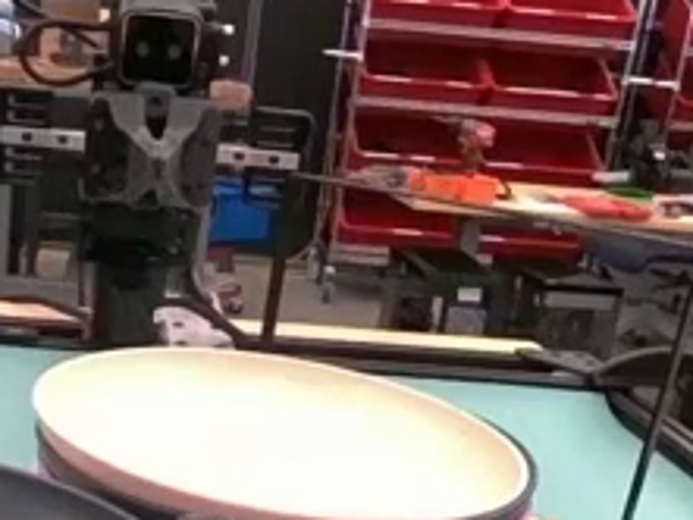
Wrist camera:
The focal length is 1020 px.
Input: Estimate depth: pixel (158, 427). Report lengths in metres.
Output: 0.405 metres
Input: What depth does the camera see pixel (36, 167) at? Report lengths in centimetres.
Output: 59.6 centimetres
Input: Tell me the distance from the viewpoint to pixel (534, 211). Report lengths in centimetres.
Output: 303.6 centimetres
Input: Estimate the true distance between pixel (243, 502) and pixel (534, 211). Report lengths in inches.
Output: 109.5 inches
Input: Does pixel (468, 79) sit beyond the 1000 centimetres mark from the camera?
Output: No
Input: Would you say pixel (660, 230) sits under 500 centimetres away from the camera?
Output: Yes
